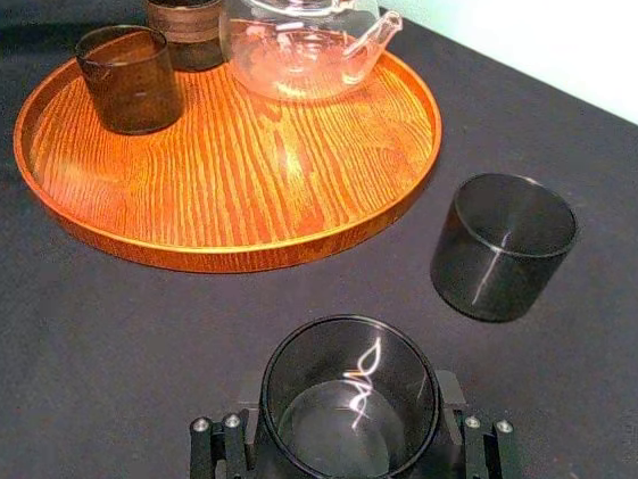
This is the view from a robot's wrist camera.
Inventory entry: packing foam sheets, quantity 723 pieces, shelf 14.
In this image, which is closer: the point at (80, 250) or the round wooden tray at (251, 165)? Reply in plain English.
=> The point at (80, 250) is closer.
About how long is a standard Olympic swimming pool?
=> 50 metres
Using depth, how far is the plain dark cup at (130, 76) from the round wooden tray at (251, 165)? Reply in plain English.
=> Roughly 10.4 centimeters.
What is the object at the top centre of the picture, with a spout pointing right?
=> A clear glass teapot
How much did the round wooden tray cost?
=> The photo doesn't show the tray's price, so I can't tell.
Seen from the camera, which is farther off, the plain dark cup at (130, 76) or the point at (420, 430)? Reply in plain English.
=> The plain dark cup at (130, 76), by depth.
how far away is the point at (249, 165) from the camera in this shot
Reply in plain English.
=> I'd estimate 33.7 centimeters.
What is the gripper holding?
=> A dark, see-through cup
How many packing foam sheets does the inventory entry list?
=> 723 pieces
